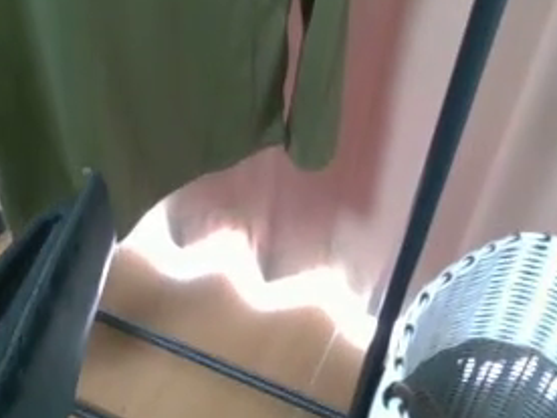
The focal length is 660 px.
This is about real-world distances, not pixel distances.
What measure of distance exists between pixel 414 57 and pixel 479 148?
0.161 m

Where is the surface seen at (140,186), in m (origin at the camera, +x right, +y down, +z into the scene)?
(-0.157, -0.025, 0.757)

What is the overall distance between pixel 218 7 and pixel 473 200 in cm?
51.0

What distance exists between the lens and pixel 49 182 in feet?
2.346

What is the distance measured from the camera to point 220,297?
41.36 inches

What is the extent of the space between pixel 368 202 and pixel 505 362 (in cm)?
37.5

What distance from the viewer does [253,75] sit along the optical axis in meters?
0.680

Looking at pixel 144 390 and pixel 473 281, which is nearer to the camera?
pixel 473 281

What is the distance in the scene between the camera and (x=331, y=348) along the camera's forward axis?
3.277ft

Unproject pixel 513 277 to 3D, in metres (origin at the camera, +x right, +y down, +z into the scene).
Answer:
(0.253, 0.074, 0.692)

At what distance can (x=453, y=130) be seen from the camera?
1.602 ft

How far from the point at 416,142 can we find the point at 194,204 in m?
0.392

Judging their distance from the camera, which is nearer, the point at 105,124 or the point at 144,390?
the point at 105,124

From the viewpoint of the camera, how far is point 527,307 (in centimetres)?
71.0

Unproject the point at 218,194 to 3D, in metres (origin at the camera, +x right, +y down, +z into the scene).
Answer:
(-0.099, -0.023, 1.113)

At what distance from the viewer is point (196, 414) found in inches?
35.97

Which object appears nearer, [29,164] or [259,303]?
[29,164]

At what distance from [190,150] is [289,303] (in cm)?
38.9

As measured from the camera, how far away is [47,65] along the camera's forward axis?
620mm

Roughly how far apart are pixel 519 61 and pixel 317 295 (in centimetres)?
48.0

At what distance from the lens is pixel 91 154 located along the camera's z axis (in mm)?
677
